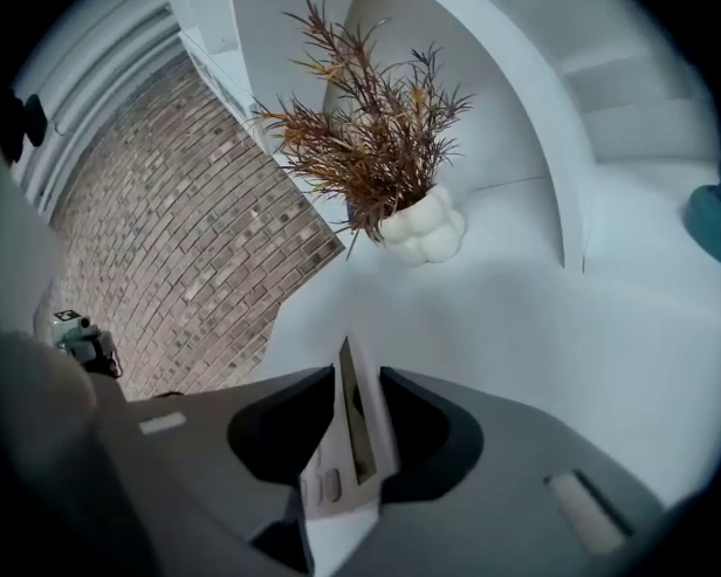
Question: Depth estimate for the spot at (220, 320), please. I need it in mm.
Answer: 736 mm

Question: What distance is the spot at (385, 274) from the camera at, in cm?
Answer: 29.4 cm

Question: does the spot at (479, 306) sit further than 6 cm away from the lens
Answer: Yes

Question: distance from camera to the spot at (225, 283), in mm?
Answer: 714 mm

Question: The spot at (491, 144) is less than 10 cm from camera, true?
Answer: No

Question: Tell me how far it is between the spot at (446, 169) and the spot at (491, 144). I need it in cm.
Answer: 10.3 cm

